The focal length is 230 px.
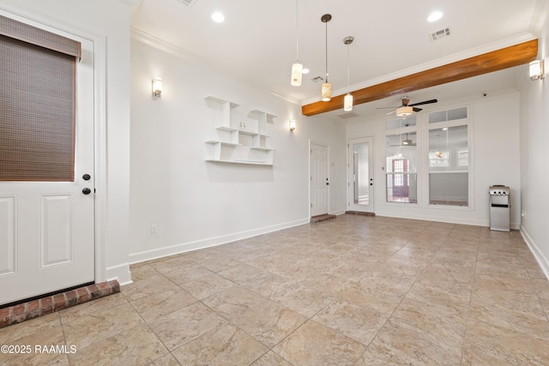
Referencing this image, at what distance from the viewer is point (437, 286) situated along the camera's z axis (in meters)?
2.36

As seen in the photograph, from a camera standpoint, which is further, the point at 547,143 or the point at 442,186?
the point at 442,186

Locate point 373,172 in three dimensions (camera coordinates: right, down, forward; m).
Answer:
(3.06, -0.32, 7.20)

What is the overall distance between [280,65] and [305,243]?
314 cm

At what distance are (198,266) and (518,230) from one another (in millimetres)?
6283

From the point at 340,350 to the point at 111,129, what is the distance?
2816mm

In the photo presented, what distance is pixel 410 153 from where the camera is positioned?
651 centimetres

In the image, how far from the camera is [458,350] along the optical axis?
4.84 feet

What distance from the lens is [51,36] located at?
2.10 metres

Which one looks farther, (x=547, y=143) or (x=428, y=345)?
(x=547, y=143)

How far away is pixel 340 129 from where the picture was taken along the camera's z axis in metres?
7.45

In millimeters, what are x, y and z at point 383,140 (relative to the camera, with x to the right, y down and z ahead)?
(3222, -1274, 6922)

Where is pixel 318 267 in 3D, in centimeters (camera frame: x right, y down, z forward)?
(56, 106, 293)

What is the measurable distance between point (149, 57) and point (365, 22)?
9.69 feet

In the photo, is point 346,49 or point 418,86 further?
point 418,86

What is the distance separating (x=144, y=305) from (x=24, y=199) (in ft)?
4.53

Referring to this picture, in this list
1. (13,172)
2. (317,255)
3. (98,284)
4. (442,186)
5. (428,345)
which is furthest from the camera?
(442,186)

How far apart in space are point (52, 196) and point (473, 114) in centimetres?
767

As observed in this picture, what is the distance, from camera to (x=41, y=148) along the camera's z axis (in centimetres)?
209

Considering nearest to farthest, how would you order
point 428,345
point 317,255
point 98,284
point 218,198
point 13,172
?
1. point 428,345
2. point 13,172
3. point 98,284
4. point 317,255
5. point 218,198

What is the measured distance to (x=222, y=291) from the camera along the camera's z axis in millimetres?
2287

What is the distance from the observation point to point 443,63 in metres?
3.92

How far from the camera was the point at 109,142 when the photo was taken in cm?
240
